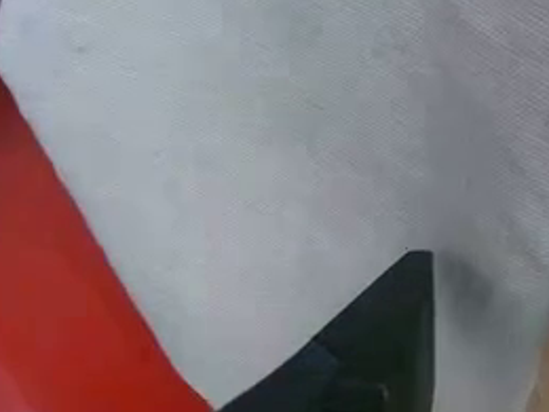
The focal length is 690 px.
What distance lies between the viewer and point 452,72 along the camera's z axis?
115mm

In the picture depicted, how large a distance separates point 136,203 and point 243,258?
0.026 metres

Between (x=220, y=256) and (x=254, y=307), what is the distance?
1.3 centimetres

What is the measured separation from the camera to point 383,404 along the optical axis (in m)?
0.061

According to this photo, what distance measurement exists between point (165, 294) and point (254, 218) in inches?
1.10

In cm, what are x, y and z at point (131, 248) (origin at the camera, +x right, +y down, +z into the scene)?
(-3.0, 0.9, 16.2)

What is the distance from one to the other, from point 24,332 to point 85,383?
0.097 feet

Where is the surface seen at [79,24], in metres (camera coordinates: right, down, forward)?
(-0.039, -0.037, 0.150)

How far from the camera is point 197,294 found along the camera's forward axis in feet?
0.523

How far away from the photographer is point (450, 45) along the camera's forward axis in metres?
0.113

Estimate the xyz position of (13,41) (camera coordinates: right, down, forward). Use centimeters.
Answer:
(-5.3, -3.5, 15.7)

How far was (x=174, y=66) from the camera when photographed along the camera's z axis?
0.147m

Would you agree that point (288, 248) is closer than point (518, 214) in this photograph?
No

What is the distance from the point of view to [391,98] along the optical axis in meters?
0.126

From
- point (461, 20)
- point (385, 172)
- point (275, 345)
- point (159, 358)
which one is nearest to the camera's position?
point (461, 20)

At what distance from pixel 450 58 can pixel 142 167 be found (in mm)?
73

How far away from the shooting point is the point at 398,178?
5.11 inches

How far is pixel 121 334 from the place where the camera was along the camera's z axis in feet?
0.727

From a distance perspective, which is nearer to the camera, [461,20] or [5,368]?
[461,20]

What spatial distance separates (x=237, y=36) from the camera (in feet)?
0.459

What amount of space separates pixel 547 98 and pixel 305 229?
60mm

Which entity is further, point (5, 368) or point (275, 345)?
point (5, 368)

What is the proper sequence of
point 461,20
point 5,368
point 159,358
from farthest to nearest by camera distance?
point 5,368
point 159,358
point 461,20
